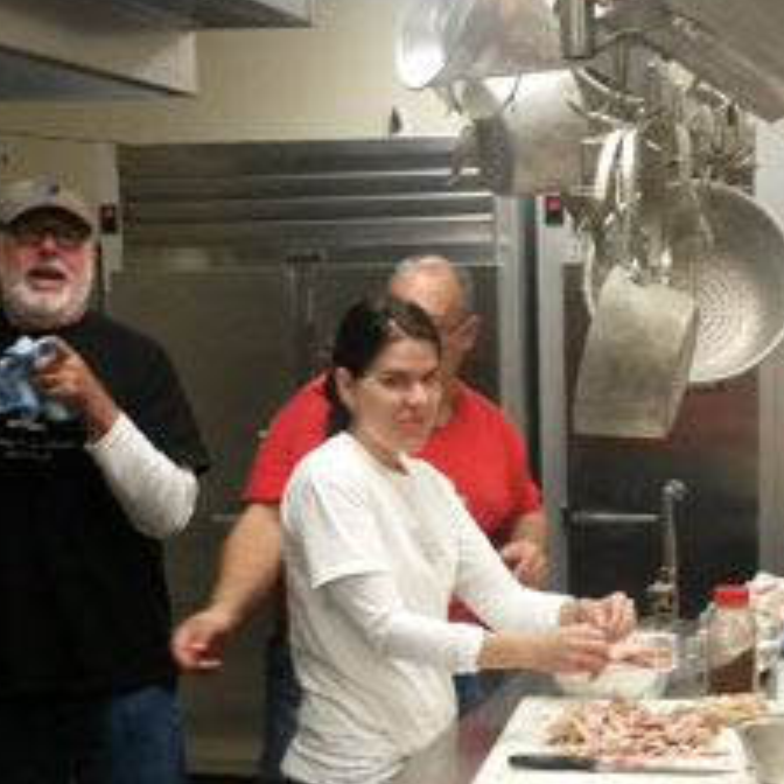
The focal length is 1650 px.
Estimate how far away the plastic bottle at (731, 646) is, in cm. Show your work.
Opposite edges: (731, 584), (731, 694)
Physical size ≈ 17.5 cm
Size in pixels = 694 - 584 = 110 px
Distance = focal length × physical size / size in pixels = 1650 × 17.5 / 110 = 262.5 cm
